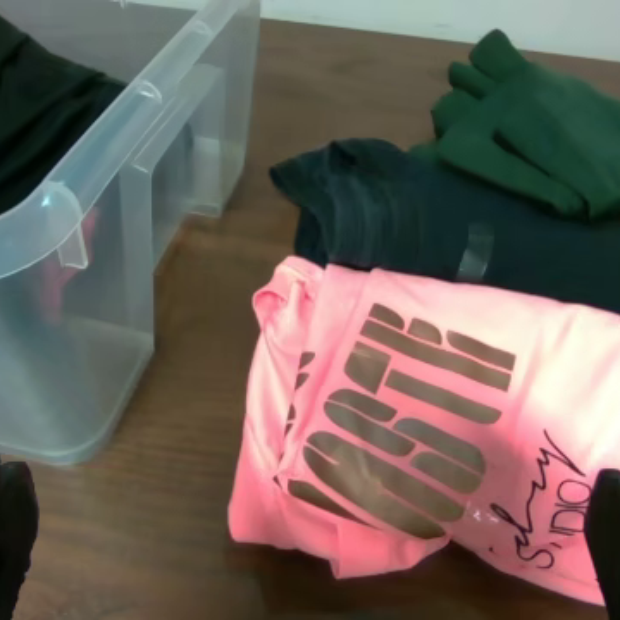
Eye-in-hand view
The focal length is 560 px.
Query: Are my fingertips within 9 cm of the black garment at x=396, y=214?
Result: no
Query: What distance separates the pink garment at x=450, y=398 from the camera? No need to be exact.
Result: about 21 cm
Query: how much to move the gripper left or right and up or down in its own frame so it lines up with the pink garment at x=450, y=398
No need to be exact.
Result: 5 cm to the right / 5 cm down
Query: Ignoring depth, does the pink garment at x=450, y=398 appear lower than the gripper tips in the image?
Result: no
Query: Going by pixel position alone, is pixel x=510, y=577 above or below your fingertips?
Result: below
